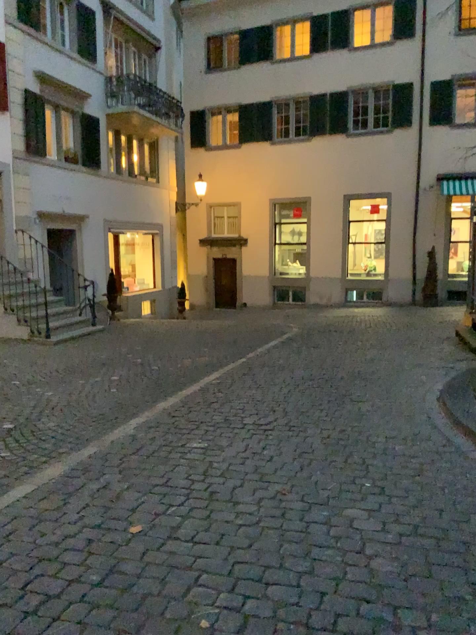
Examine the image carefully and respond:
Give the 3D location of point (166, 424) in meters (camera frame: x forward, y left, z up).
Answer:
(4.75, 0.64, -1.03)

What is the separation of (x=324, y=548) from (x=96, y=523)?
1231 millimetres

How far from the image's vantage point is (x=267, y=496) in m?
3.19

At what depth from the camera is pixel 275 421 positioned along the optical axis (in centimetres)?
475

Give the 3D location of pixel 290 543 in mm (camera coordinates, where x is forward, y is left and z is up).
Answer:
(2637, -267, -1169)

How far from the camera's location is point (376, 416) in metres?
4.78

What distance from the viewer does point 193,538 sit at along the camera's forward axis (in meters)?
2.70

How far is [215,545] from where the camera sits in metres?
2.62

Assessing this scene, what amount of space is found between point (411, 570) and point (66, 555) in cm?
163

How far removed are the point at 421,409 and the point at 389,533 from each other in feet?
7.93

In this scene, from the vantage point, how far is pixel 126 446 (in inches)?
163

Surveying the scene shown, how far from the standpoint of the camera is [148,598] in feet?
7.32

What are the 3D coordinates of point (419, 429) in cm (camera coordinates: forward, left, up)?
(442, -153, -100)

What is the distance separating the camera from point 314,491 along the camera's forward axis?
10.7 feet

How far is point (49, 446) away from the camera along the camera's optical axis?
4.14m
